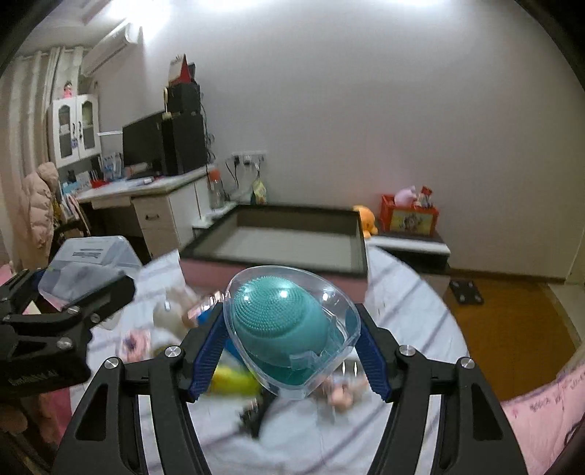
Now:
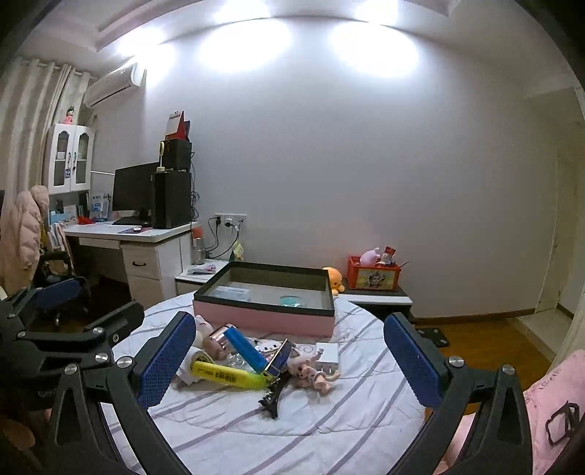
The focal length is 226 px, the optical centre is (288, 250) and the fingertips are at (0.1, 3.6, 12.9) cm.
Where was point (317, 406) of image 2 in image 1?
[329, 429]
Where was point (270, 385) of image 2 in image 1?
[262, 390]
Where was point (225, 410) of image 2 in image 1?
[198, 424]
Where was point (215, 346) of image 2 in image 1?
[195, 326]
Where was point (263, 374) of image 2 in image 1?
[253, 371]
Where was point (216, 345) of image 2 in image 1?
[196, 324]
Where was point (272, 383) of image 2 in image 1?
[265, 388]
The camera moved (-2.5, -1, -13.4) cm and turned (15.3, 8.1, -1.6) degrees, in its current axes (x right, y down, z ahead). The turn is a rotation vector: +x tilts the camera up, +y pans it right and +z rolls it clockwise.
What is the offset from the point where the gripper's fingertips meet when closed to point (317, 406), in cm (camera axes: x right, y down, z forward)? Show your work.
Match in image 1: (329, 429)
Lens distortion: too large to triangulate
Depth ~ 24.1 cm
Right of the camera ~ 3.9 cm
Down from the camera ~ 20.4 cm
From the fingertips = (right, down, depth) - fingertips = (3.9, 20.4, 24.1) - (0.1, 3.6, 12.9) = (3.8, 16.8, 11.2) cm
Between the fingers? no
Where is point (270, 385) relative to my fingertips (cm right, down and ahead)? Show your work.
Match in image 1: (262, 390)
Lens distortion: large, but it mostly cancels out here
With the camera's turn undone = (262, 390) rotated by (-15.3, -8.1, 1.6) degrees = (212, 499)
Disparity in y = 499 - 385 = 114 px
Pixels from centre = 499 - 250 = 249 px
Depth = (focal length * move down - pixels from centre * move ahead) / disparity = (226 * (-1) - 249 * (-13.4)) / 114 = (-226 - (-3336.6)) / 114 = 3110.6 / 114 = 27.3 cm
Right of the camera ~ -2.5 cm
Down from the camera ~ 18.9 cm
From the fingertips = (right, down, depth) - fingertips = (-2.5, 18.9, 27.3) - (0.1, 3.6, 12.9) = (-2.6, 15.3, 14.4) cm
Between the fingers? no
